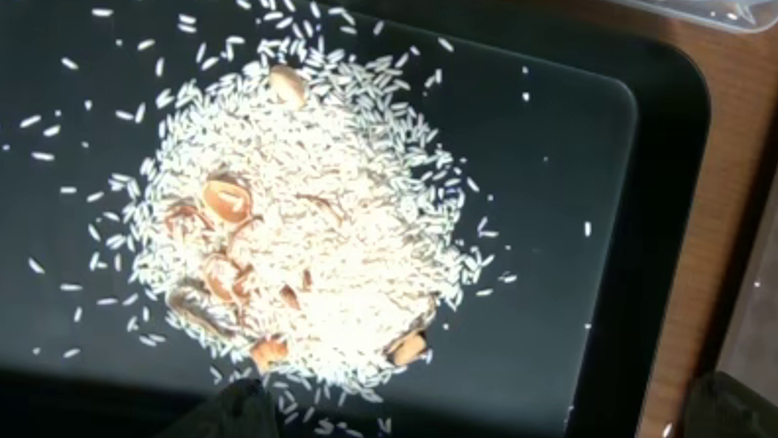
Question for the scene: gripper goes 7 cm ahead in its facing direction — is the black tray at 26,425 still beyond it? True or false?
True.
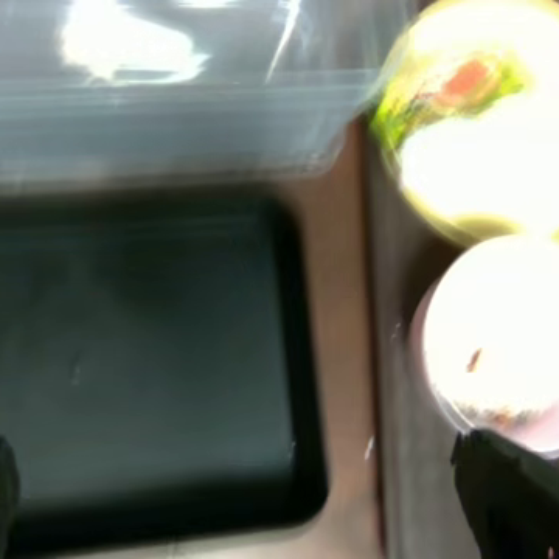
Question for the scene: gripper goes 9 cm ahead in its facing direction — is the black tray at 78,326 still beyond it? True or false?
True.
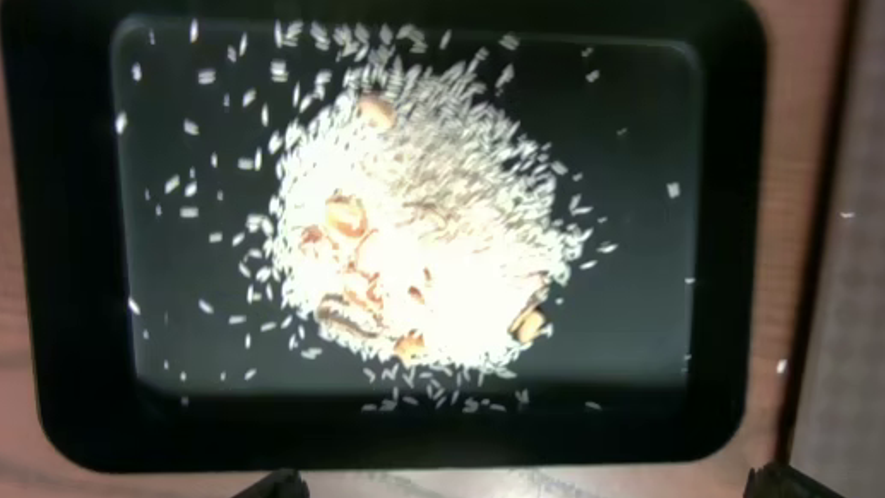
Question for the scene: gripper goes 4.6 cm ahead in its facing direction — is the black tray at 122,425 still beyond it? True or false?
True.
